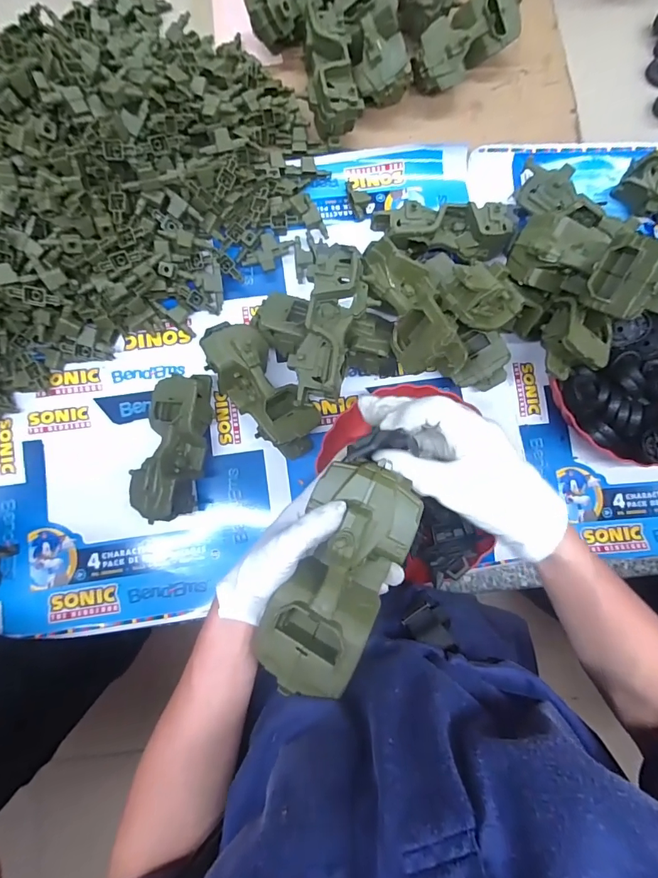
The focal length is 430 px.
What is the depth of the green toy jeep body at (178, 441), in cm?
54.4
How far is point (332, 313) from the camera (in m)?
0.471
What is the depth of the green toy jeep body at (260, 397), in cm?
55.8
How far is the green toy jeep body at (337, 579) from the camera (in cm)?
32.2
